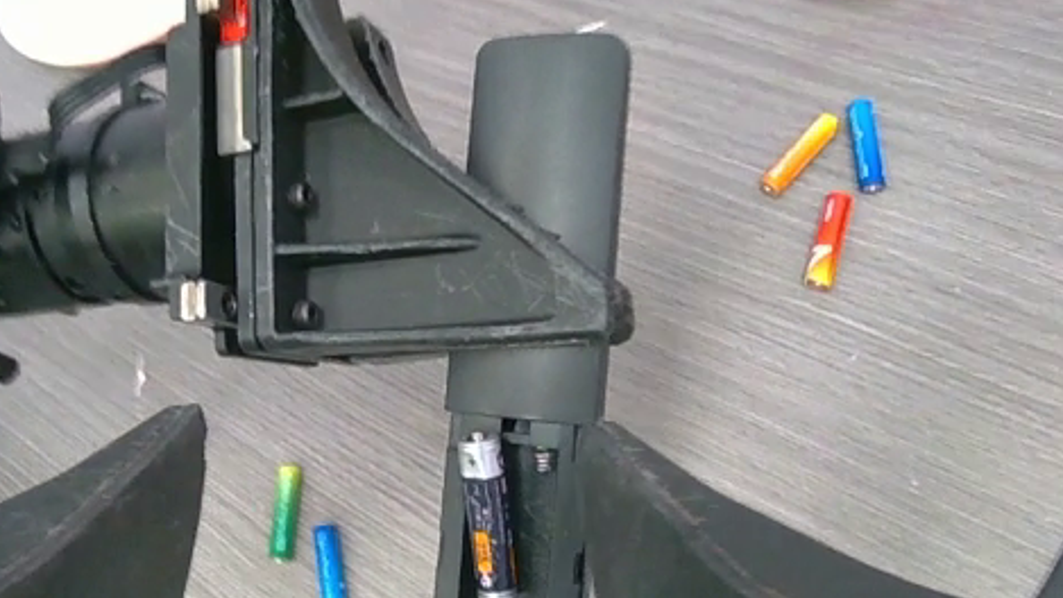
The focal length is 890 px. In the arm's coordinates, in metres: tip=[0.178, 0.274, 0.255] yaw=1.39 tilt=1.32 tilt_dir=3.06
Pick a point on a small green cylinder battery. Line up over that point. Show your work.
Small green cylinder battery: at (288, 483)
Where the gripper would land: (495, 519)
Gap right in the image ≈ -0.138 m
Gap up in the image ≈ 0.058 m
Image right, in the arm's axes = (cos(yaw), sin(yaw)) = (cos(1.39), sin(1.39)) = (0.180, 0.984)
Image up, in the arm's axes = (-sin(yaw), cos(yaw)) = (-0.984, 0.180)
Move = gap right × image right + gap up × image up = -0.138 × (0.180, 0.984) + 0.058 × (-0.984, 0.180) = (-0.082, -0.125) m
New position = tip + move = (0.178, 0.274) + (-0.082, -0.125) = (0.096, 0.149) m
Distance to move = √((-0.082)² + (-0.125)²) = 0.149 m
Lined up to begin with (within 0.02 m)? 0.149 ≥ 0.02, so no
